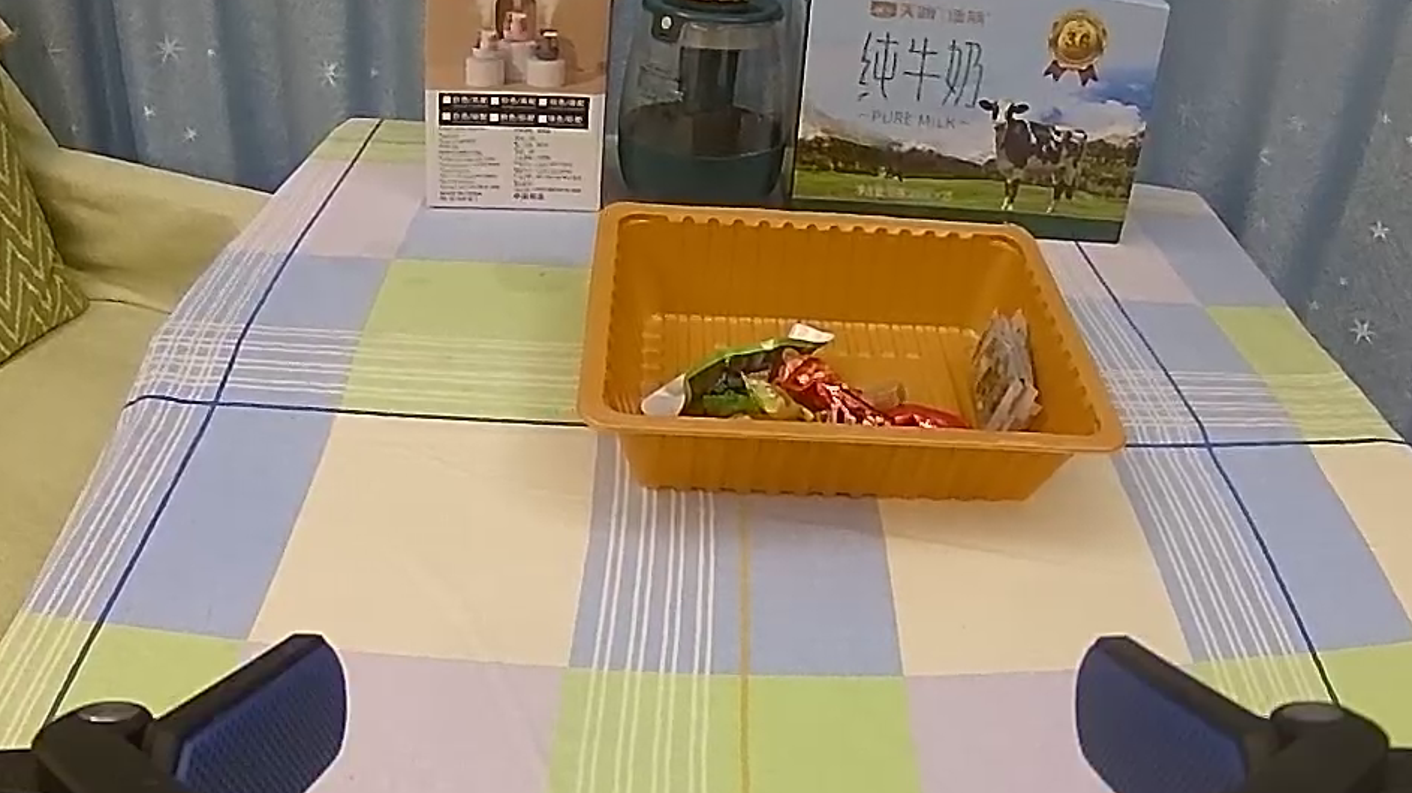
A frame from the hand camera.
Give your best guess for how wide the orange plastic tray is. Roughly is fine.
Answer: 274 millimeters
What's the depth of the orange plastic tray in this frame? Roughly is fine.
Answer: 705 millimeters
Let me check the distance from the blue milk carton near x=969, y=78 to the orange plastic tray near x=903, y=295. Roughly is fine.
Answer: 201 millimeters
